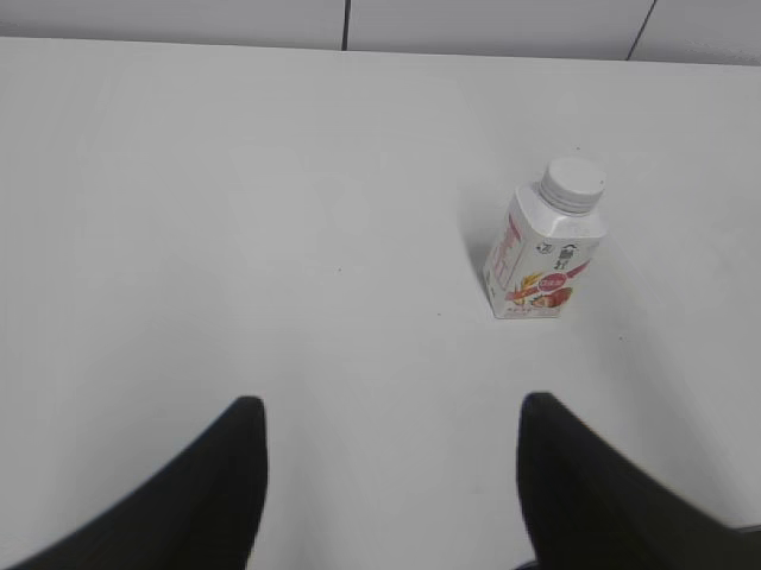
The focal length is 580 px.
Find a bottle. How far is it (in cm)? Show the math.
Location: (543, 257)
Edge pixels: (514, 318), (582, 159)
Size in the image = √((582 - 514)² + (318 - 159)²) = 173 px
True size ≈ 13.1 cm
Distance = focal length · true size / size in the image = 580 · 13.1 / 173 = 43.9 cm
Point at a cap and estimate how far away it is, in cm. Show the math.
Location: (571, 183)
Edge pixels: (545, 170), (600, 198)
Size in the image = √((600 - 545)² + (198 - 170)²) = 62 px
True size ≈ 4.1 cm
Distance = focal length · true size / size in the image = 580 · 4.1 / 62 = 38.4 cm
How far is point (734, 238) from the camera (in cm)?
54.9
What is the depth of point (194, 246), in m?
0.483
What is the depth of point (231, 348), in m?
0.421
